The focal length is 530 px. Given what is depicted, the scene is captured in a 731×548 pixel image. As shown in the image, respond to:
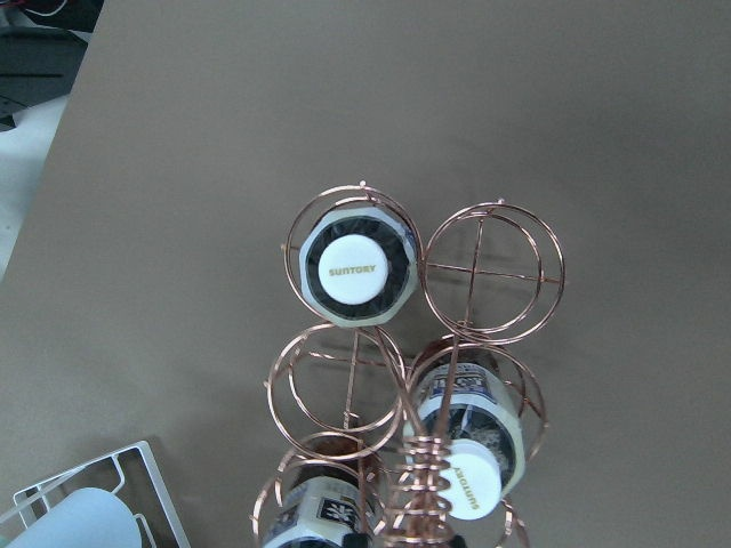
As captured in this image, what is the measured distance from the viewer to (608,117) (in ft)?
1.42

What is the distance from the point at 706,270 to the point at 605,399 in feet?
0.43

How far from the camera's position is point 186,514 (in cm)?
47.6

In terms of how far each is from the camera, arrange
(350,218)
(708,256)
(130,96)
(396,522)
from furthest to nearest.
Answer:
(130,96) → (708,256) → (350,218) → (396,522)

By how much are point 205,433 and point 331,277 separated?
27.0 centimetres

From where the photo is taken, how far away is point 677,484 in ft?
1.45

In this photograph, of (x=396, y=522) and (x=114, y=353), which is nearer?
(x=396, y=522)

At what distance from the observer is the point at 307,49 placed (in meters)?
0.45

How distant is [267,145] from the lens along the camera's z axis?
457 millimetres

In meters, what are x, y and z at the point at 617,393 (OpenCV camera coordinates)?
(0.209, 0.097, 0.441)

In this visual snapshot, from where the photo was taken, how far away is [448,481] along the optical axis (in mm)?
266

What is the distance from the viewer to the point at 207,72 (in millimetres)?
458

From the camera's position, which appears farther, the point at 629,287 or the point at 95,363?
the point at 95,363

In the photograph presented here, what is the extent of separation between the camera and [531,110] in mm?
437

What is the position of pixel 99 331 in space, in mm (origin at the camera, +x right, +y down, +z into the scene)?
(-239, 49, 477)

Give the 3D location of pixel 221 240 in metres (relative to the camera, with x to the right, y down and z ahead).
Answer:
(-0.126, -0.032, 0.464)

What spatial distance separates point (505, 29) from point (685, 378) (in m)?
0.32

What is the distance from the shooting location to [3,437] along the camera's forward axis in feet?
1.60

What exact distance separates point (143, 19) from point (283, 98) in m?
0.14

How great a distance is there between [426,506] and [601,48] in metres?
0.38

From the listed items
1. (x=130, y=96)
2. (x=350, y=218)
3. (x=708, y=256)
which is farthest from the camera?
(x=130, y=96)

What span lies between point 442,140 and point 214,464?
34.5 centimetres

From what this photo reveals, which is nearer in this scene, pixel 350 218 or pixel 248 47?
pixel 350 218
